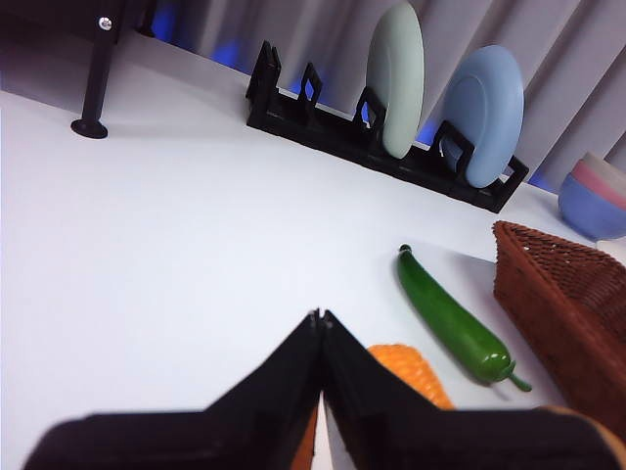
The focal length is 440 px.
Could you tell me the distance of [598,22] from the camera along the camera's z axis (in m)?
0.76

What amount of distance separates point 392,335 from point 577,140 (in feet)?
2.60

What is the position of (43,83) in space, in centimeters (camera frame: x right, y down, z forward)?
(-26.0, -14.3, 41.8)

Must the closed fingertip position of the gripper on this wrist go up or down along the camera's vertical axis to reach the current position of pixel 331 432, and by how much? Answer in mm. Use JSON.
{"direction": "down", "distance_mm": 19}

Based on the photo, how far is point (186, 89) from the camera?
557 millimetres

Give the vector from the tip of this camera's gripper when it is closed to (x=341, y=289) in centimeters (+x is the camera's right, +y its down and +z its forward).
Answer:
(1.7, 1.6, 22.5)

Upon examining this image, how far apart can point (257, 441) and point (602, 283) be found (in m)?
0.53

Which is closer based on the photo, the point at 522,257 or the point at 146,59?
the point at 522,257

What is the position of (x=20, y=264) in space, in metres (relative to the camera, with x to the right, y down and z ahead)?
(-0.167, 0.016, 0.248)

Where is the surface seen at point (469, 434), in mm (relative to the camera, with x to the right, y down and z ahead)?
(18, 24, 53)

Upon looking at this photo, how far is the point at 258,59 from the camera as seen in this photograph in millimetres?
602

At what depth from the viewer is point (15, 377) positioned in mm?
200

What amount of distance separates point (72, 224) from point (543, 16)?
0.79m

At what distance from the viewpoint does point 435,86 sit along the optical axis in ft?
2.60

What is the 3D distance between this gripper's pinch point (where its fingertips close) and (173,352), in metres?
0.14

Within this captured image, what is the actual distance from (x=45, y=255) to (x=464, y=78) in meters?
0.58

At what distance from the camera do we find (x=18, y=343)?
0.21 meters

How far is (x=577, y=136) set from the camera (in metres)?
0.91

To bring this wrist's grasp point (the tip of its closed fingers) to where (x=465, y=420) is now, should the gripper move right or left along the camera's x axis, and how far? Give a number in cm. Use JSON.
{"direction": "right", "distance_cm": 1.8}

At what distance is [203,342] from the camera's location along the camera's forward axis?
0.26 meters

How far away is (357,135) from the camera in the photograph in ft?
2.08

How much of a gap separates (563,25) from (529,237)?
0.51 m

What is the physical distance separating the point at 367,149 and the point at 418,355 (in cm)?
39.7

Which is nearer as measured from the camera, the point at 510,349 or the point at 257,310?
the point at 257,310

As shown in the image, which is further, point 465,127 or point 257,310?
point 465,127

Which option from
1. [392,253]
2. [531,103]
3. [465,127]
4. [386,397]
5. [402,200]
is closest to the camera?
[386,397]

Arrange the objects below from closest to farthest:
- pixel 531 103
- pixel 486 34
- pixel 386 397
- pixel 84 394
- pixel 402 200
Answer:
pixel 386 397 → pixel 84 394 → pixel 402 200 → pixel 486 34 → pixel 531 103
